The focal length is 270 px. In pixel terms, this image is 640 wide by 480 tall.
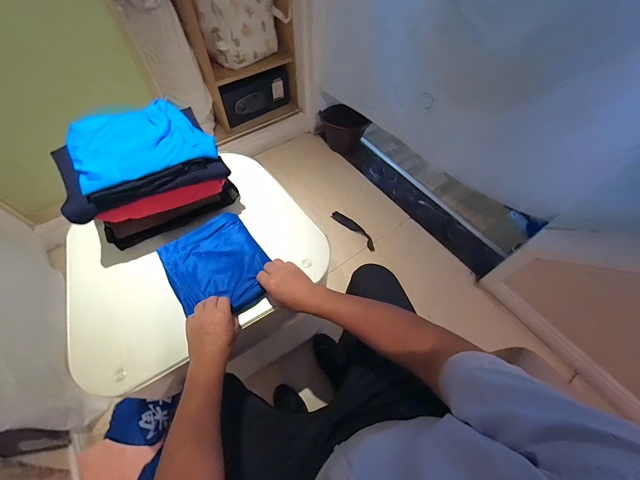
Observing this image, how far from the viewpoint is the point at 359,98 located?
1461 millimetres

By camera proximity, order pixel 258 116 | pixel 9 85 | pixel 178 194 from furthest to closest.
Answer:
1. pixel 258 116
2. pixel 9 85
3. pixel 178 194

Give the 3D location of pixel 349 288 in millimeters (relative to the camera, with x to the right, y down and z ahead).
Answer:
(80, 134, 747)

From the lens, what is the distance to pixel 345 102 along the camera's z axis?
1524mm

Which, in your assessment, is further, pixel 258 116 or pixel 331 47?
pixel 258 116

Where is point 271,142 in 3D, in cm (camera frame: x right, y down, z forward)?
(-31.1, -62.9, 175.1)

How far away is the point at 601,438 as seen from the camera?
20.4 centimetres

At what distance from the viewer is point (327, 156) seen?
1.730 m

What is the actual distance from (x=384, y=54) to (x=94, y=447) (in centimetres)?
184.7

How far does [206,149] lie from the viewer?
0.607m

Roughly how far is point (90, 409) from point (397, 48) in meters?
1.814

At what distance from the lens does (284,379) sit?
1.021 meters

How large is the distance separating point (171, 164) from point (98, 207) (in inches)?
6.54

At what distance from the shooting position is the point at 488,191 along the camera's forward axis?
4.121 ft

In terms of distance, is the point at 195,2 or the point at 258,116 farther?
the point at 258,116

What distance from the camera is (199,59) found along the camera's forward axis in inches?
52.27

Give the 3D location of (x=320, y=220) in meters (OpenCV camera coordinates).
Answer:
(0.003, -0.105, 1.429)

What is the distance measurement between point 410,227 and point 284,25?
1.231 meters

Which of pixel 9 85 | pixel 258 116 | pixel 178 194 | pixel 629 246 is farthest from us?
pixel 258 116

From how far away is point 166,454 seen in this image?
1.150 ft

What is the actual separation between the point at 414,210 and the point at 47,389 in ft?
5.348

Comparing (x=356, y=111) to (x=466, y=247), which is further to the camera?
(x=356, y=111)

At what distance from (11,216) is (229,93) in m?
1.136
